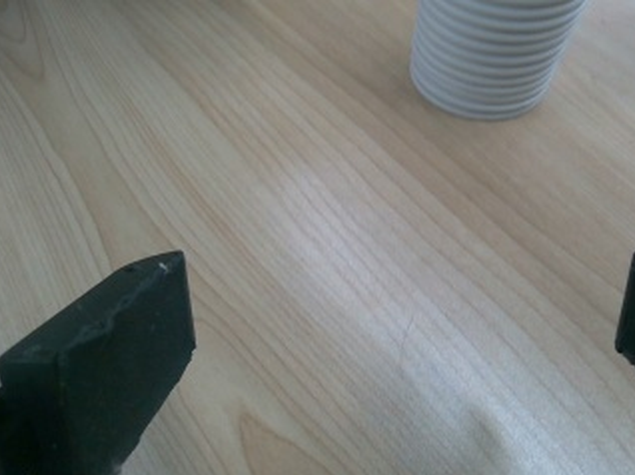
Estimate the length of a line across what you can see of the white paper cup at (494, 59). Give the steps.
Actual size ≈ 6.7 cm
Endpoints: (412, 59), (558, 59)
Size in the image = 558 - 412 = 146 px
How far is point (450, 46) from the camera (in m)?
0.189
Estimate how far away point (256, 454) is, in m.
0.133
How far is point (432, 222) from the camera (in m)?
0.179
